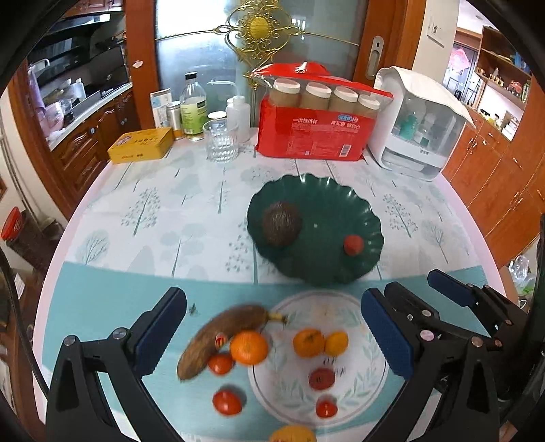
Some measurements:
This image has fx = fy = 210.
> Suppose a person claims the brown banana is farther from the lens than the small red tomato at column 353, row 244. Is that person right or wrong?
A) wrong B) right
A
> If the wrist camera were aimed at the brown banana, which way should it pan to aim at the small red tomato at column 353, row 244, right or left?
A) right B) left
A
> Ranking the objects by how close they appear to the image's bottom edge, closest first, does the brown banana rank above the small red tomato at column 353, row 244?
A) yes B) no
A
